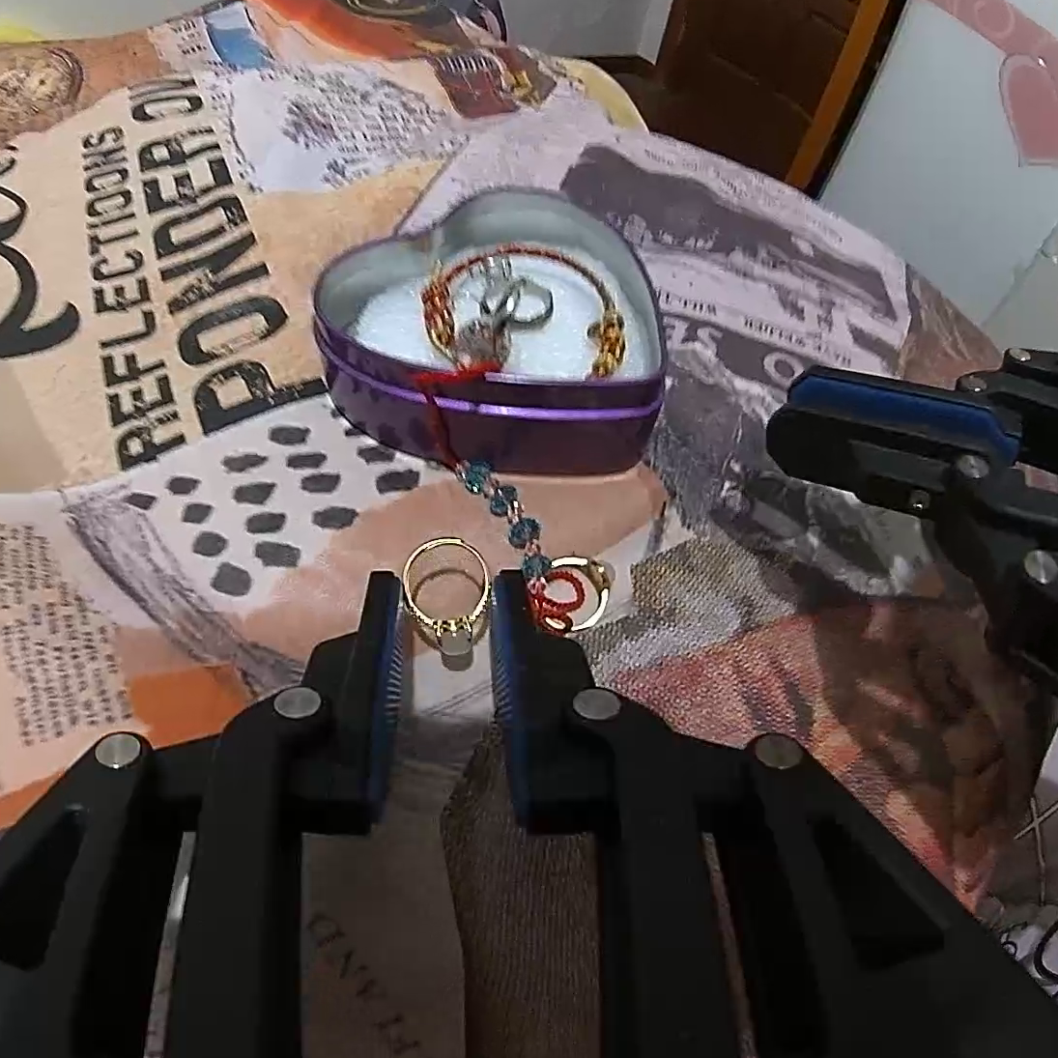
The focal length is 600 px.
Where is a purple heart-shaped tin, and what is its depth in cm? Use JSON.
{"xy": [499, 410], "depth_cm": 14.5}
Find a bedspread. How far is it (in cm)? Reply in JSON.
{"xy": [64, 361], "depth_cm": 17.9}
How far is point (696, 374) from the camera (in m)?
0.18
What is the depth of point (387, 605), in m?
0.11
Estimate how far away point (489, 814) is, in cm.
10.3
